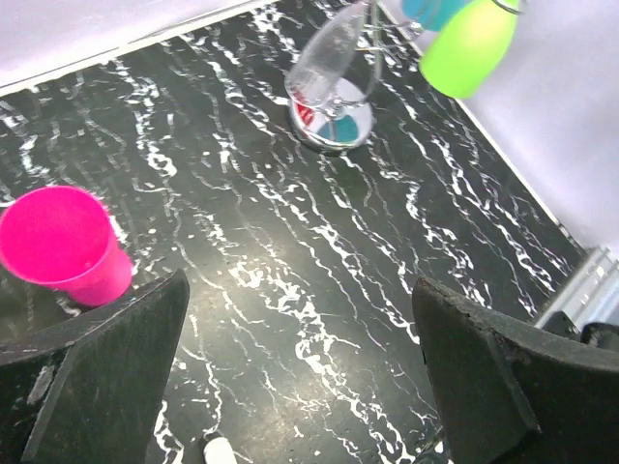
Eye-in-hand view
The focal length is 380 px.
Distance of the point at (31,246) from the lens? 341 millimeters
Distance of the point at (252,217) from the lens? 532 millimeters
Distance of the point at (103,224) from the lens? 360 millimeters
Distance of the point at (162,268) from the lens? 477 millimeters
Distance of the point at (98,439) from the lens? 86 millimeters
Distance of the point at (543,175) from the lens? 706 millimeters
